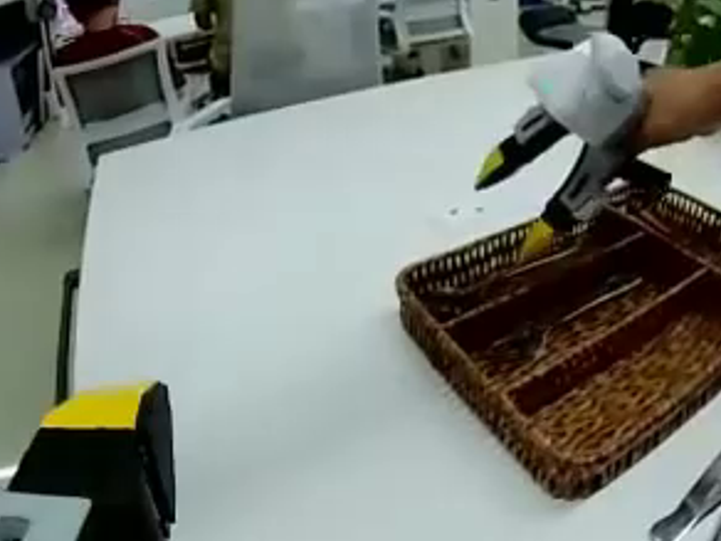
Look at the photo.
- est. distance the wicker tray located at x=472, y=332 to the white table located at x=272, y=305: 210 mm
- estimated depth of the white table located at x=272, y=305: 533 mm
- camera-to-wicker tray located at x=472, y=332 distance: 434 mm
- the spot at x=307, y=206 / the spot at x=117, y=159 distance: 489 mm
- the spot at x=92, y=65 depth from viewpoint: 1579 mm
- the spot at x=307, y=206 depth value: 700 mm
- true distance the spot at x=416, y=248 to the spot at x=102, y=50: 1655 mm
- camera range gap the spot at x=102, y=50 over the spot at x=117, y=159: 703 mm
